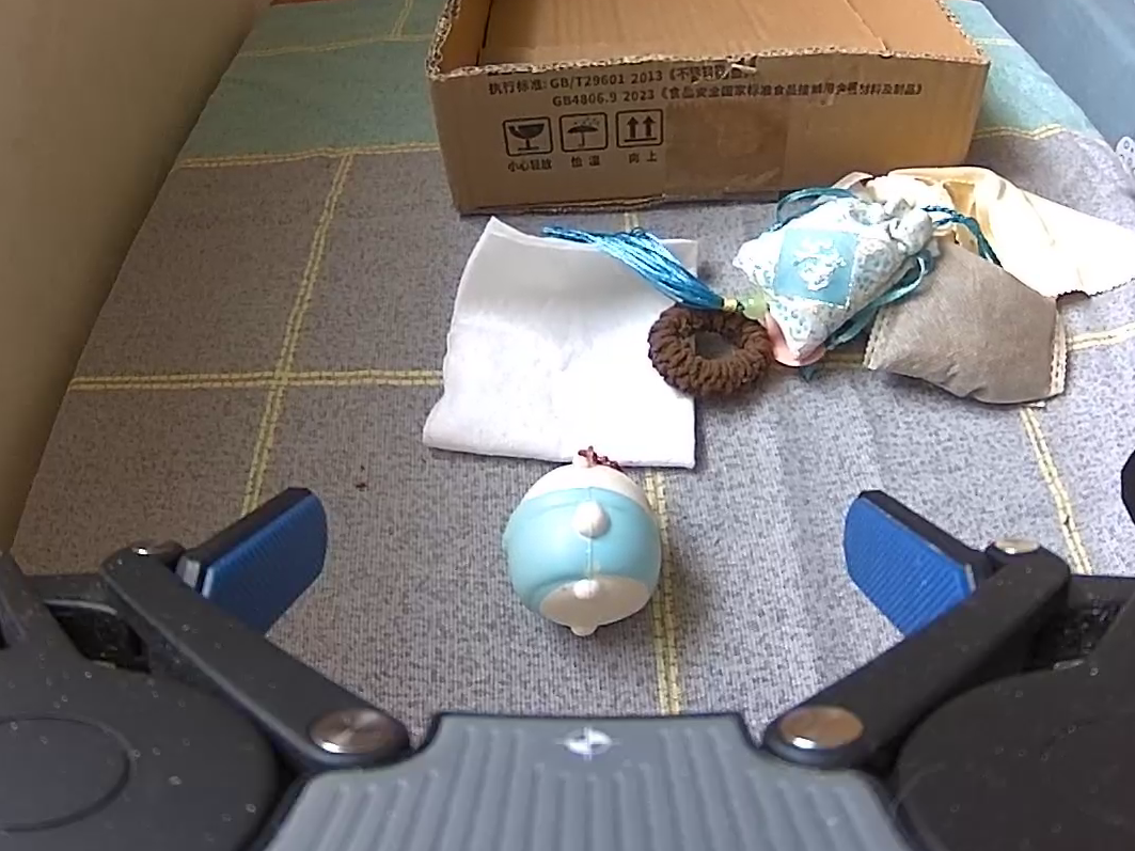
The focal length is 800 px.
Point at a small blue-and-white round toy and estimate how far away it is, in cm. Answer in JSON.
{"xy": [581, 542], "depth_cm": 21.2}
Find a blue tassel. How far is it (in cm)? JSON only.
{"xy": [640, 249], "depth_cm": 30.3}
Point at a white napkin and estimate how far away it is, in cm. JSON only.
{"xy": [551, 374], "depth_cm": 30.0}
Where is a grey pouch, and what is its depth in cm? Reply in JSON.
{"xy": [978, 335], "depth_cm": 28.1}
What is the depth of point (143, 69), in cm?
40.4
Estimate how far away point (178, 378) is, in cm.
31.4
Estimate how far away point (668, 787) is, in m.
0.05
